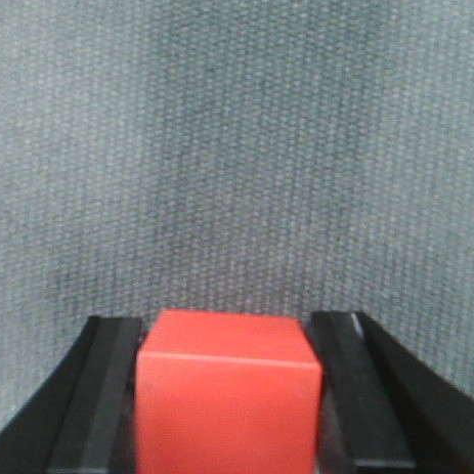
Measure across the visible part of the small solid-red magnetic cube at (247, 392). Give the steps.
Real span ≈ 3.3 cm
Endpoints: (135, 392), (319, 392)
Apparent span = 319 − 135 = 184 px
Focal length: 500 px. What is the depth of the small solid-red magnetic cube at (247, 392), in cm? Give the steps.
Distance = focal length × real span / apparent span = 500 × 3.3 / 184 = 9.0 cm
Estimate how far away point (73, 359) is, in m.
0.095
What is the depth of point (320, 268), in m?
0.130
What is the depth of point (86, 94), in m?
0.132
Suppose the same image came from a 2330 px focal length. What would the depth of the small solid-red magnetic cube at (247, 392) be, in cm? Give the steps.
Distance = focal length × real span / apparent span = 2330 × 3.3 / 184 = 41.8 cm
